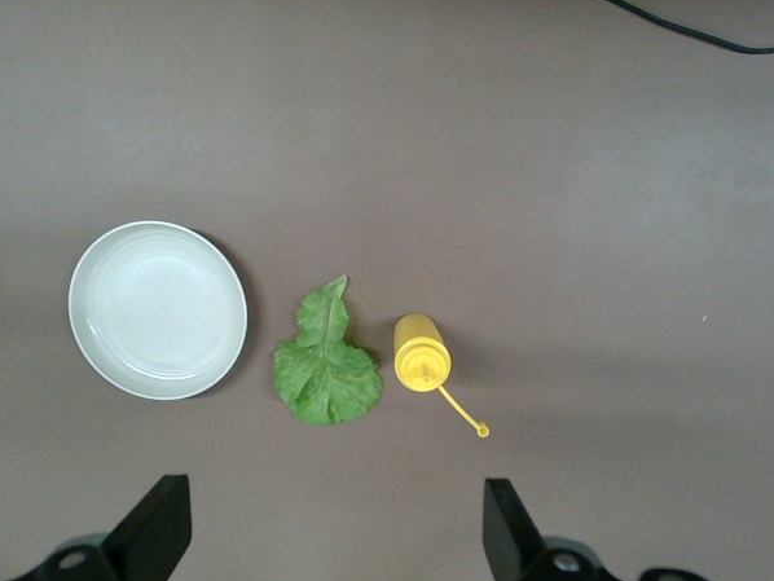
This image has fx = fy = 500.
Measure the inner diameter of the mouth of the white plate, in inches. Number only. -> 7.3
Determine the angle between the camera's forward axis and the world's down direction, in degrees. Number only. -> 7
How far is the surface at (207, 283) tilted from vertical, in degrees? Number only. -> 84
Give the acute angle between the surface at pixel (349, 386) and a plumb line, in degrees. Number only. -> 81
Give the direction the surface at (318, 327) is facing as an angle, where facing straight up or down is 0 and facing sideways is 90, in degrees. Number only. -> 14
